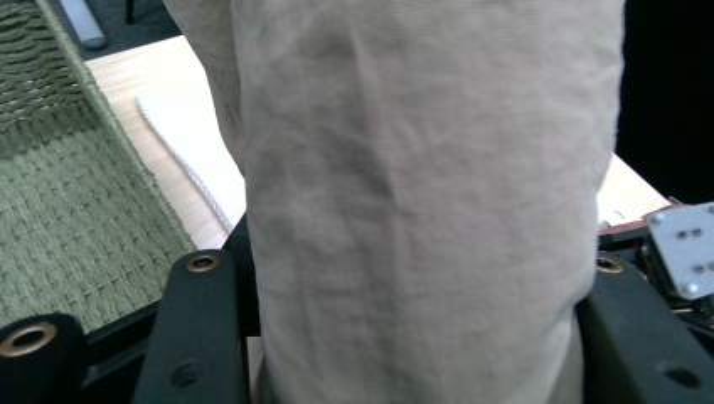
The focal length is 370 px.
Question: I want to know how far the tan cloth at (421, 194) is from the camera. I need it in cm. Roughly is fine. Write numbers in words.
Answer: five centimetres

Question: Which object has the greater depth, pixel (149, 39) or pixel (637, 302)?
Answer: pixel (149, 39)

Question: the depth at pixel (110, 260), in cm? Roughly is fine. Write numbers in words.
Answer: thirty centimetres

Question: From the tan cloth at (421, 194), how far is pixel (110, 260), in cm? Roughly is fine. Write numbers in words.
Answer: thirty-two centimetres

